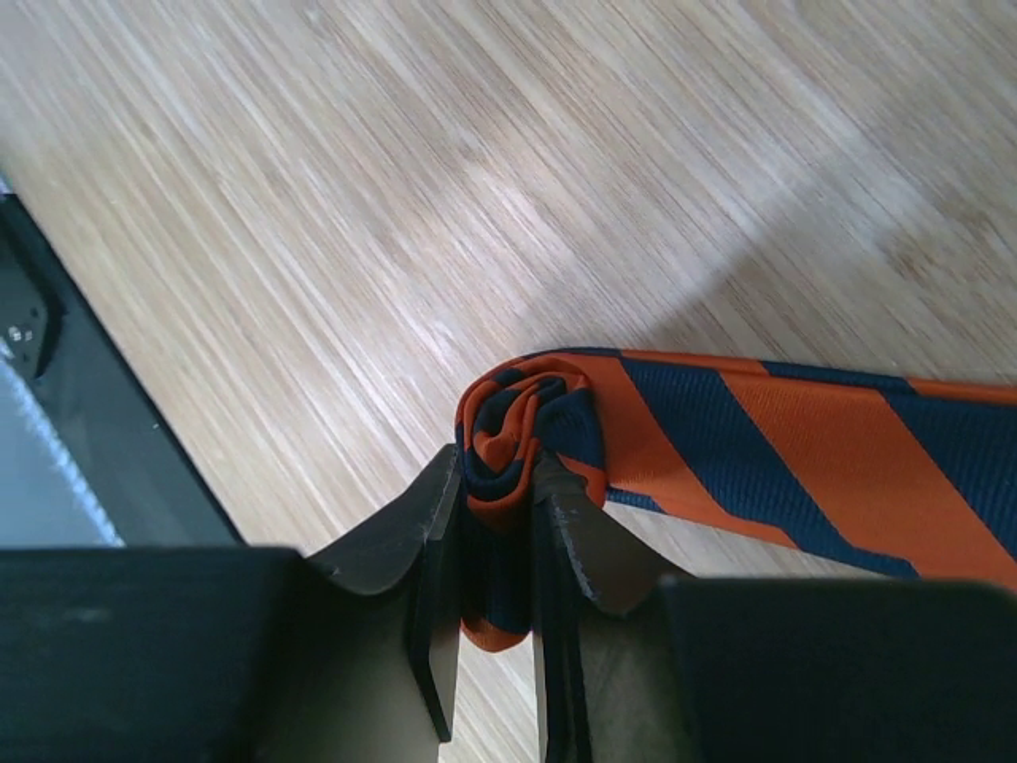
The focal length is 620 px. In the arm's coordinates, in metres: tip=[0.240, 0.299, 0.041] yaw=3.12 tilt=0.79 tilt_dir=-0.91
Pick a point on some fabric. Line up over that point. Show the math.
Fabric: pixel (884, 476)
Where the gripper would land: (556, 421)
Gap right in the image ≈ 0.078 m
Gap up in the image ≈ 0.007 m (as if seen from straight overhead; perspective puts the point's pixel below the landing spot)
Image right, in the arm's axes = (cos(yaw), sin(yaw)) = (cos(3.12), sin(3.12)) = (-1.000, 0.022)
Image up, in the arm's axes = (-sin(yaw), cos(yaw)) = (-0.022, -1.000)
Move = gap right × image right + gap up × image up = 0.078 × (-1.000, 0.022) + 0.007 × (-0.022, -1.000) = (-0.078, -0.005) m
Goal = tip + move = (0.240, 0.299) + (-0.078, -0.005) = (0.162, 0.294) m
Distance to move = √((-0.078)² + (-0.005)²) = 0.078 m
Lined up to begin with (within 0.02 m)? 0.078 ≥ 0.02, so no
